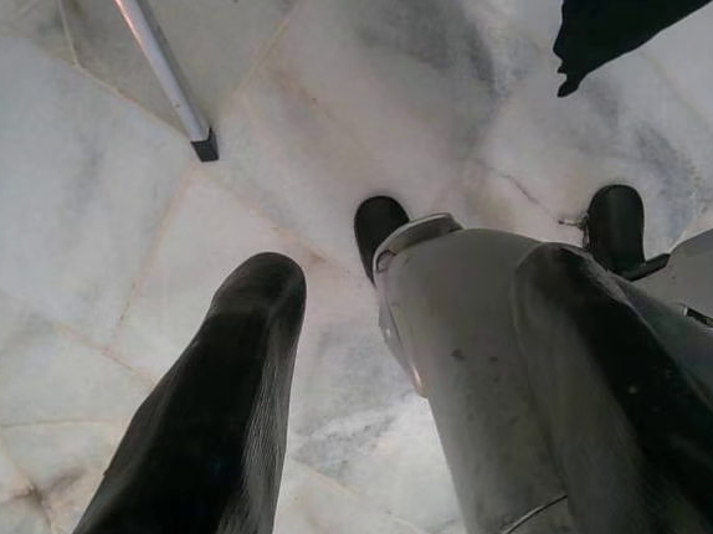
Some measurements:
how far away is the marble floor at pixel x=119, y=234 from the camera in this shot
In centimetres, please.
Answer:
59.9 centimetres from the camera.
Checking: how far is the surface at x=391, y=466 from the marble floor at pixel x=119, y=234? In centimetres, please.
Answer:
Looks like 43.7 centimetres.
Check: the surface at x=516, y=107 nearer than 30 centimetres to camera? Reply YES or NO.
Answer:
NO.
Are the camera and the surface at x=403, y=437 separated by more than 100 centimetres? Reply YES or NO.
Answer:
NO.
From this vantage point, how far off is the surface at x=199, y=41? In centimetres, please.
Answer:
It's roughly 56.8 centimetres from the lens.
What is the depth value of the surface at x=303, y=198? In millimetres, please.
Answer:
Roughly 591 millimetres.
